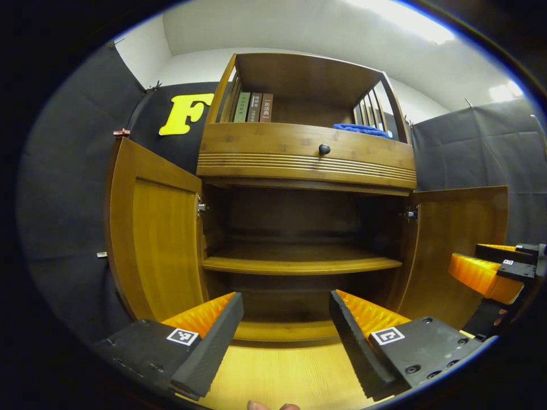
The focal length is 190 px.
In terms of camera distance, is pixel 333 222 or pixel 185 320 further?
pixel 333 222

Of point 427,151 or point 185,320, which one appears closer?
point 185,320

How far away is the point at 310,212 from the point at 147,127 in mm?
179

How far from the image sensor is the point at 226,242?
0.12 meters

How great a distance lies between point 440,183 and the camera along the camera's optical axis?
0.14 metres

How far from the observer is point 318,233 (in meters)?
0.13

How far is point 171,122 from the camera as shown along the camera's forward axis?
13.5cm

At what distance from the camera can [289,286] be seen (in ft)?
0.42

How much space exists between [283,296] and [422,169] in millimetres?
197

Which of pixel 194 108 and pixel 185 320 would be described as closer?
pixel 185 320

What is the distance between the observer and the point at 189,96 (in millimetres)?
137

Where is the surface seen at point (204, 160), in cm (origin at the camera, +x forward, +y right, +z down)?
(7.2, -3.0, -2.2)

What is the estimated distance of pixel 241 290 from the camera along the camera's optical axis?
4.99 inches

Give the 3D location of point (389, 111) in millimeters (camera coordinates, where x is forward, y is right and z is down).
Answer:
(146, 126, -120)

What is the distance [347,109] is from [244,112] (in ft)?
0.32

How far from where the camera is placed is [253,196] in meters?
0.13

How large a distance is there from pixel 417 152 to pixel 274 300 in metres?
0.22

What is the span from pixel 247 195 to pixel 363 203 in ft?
0.30

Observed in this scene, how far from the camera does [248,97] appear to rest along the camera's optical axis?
0.11m

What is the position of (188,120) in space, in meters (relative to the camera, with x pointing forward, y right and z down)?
(0.136, -0.078, -0.086)

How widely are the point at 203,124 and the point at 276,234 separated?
12.1 centimetres
